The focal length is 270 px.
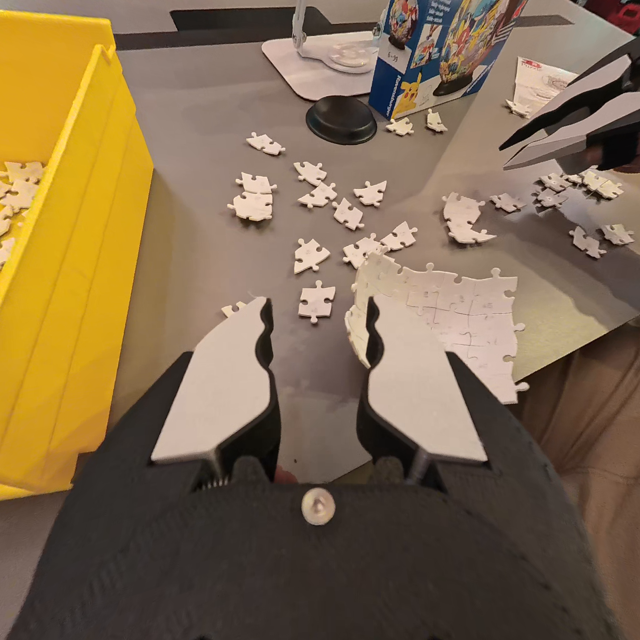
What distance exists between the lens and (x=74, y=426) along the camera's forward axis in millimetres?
138

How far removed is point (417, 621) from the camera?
1.47 inches

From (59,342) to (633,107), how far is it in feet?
1.423

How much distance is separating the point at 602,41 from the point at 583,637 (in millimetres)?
993

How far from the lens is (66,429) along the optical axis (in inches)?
5.18

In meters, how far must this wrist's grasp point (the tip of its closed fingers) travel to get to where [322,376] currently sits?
0.077

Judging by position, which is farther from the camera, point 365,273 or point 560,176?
point 560,176

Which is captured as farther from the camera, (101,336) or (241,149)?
(241,149)

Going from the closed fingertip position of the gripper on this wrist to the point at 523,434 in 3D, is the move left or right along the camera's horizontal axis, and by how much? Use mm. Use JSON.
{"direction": "right", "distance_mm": 49}

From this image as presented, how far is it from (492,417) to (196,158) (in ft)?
1.129

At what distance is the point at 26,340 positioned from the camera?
0.359 feet

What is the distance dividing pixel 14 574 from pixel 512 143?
0.515 meters

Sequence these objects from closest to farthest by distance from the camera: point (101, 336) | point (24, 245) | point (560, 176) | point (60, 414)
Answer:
point (24, 245) → point (60, 414) → point (101, 336) → point (560, 176)

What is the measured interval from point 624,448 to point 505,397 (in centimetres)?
17.3

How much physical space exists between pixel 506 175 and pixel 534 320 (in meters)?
0.203

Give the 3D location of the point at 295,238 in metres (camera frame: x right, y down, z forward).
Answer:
(-0.023, -0.077, 0.255)

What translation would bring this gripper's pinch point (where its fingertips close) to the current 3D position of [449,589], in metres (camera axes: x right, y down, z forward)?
(0.019, 0.050, -0.103)

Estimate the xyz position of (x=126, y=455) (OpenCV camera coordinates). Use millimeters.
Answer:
(-44, 31, 61)

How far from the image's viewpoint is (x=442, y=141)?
0.349m

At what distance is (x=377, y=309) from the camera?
113mm

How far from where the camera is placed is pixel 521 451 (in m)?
0.062

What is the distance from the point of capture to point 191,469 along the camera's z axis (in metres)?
0.058

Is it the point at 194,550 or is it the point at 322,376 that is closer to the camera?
the point at 194,550

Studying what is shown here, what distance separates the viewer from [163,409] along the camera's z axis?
7.1 centimetres

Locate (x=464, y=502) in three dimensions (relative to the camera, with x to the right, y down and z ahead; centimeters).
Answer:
(2.9, 3.6, 5.3)

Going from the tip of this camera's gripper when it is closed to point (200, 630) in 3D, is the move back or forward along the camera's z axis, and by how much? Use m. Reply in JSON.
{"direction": "back", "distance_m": 0.106}

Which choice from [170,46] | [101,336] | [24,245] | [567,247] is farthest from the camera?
[170,46]
